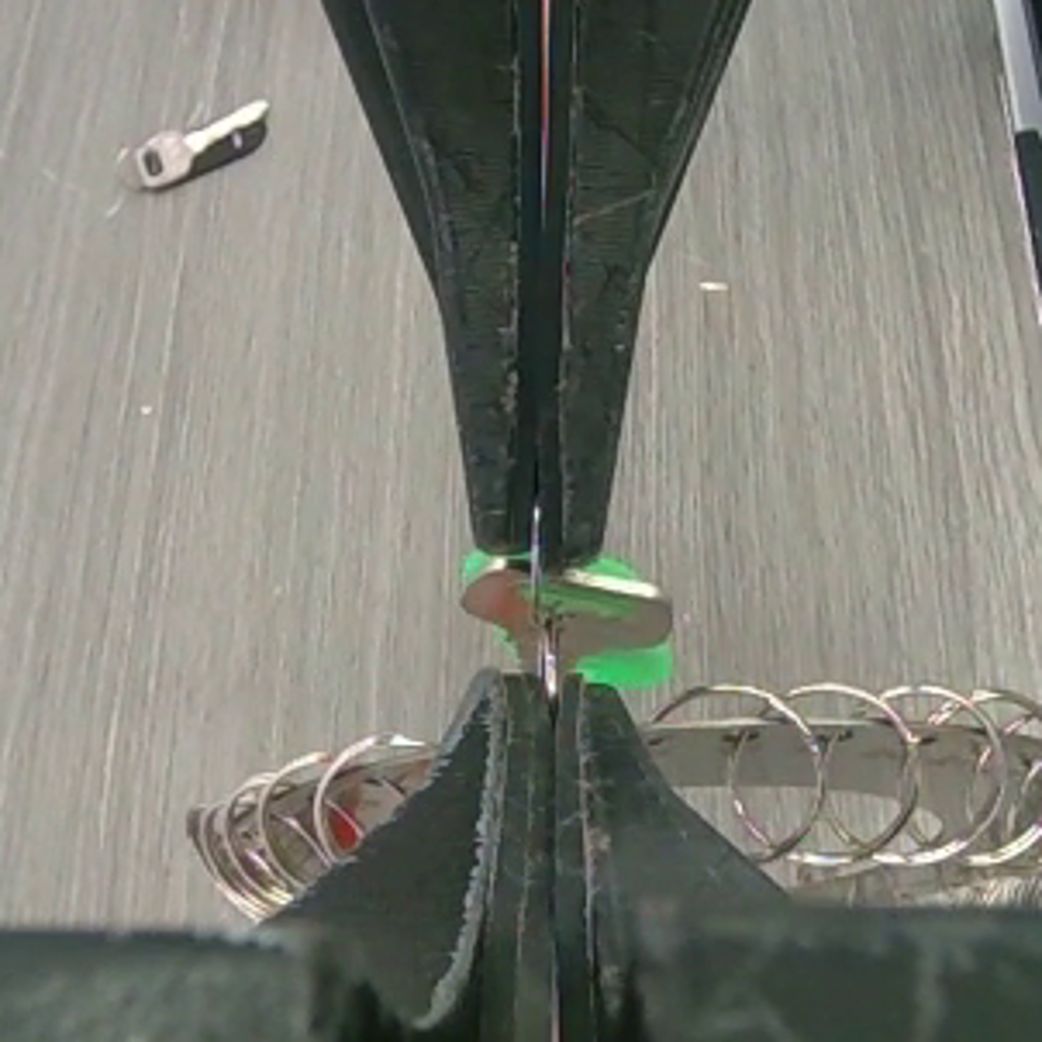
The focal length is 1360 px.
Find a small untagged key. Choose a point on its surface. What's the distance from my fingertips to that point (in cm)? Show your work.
Where the fingertips would meet: at (548, 705), depth ≈ 14.9 cm
Small untagged key: at (181, 153), depth ≈ 49.8 cm
Forward = object depth - fingertip depth = 49.8 - 14.9 = 34.9 cm
Right of the fingertips ≈ -14.3 cm
Down from the fingertips ≈ -16.0 cm
Straight-line distance = sqrt(forward^2 + right^2 + down^2) = sqrt(34.9^2 + (-14.3)^2 + (-16.0)^2) = 41.0 cm
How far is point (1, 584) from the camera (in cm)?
43.9
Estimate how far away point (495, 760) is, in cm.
11.3
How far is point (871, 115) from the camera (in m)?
0.436
